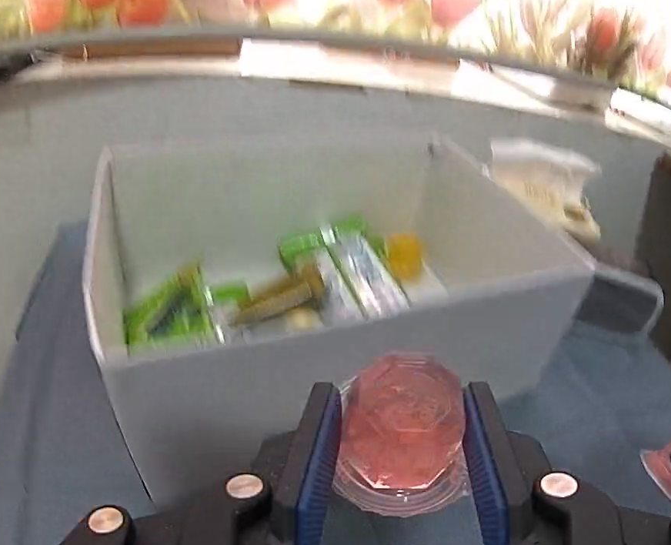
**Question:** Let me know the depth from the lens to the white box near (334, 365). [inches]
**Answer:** 8.5in

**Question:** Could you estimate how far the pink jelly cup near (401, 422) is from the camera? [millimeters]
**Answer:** 115mm

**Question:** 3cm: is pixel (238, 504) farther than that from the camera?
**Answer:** yep

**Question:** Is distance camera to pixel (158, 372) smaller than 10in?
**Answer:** yep

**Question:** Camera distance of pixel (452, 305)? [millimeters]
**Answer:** 225mm

